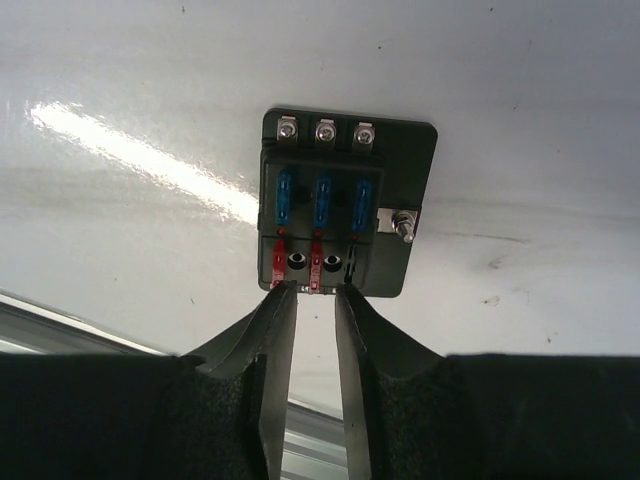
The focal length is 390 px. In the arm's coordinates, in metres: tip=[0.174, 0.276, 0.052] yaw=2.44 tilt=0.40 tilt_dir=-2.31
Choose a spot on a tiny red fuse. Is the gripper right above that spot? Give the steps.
Tiny red fuse: at (278, 250)
Spot straight below the gripper: (308, 265)
Error right in the picture: about -0.012 m
Error up in the picture: about 0.008 m
Picture right, in the arm's axes = (cos(yaw), sin(yaw)) = (cos(2.44), sin(2.44)) = (-0.764, 0.645)
Picture up, in the arm's axes = (-sin(yaw), cos(yaw)) = (-0.645, -0.764)
Move = error right * picture right + error up * picture up = -0.012 * (-0.764, 0.645) + 0.008 * (-0.645, -0.764) = (0.004, -0.014) m
Target = tip + move = (0.174, 0.276) + (0.004, -0.014) = (0.178, 0.262) m
Length of the move = sqrt(0.004^2 + (-0.014)^2) = 0.015 m
Lined up (within 0.02 m)? 0.015 < 0.02, so yes
